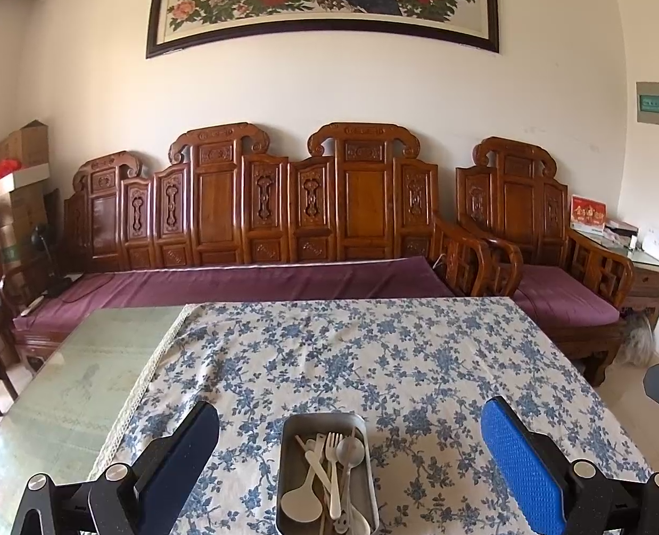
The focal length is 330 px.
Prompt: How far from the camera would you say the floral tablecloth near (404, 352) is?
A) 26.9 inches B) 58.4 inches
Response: A

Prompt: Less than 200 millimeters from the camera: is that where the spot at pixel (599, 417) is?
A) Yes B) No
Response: B

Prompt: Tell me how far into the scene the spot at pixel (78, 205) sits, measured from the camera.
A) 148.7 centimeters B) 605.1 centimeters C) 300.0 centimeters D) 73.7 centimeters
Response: A

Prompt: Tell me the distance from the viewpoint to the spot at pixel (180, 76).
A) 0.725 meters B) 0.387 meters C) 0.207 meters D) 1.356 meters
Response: D

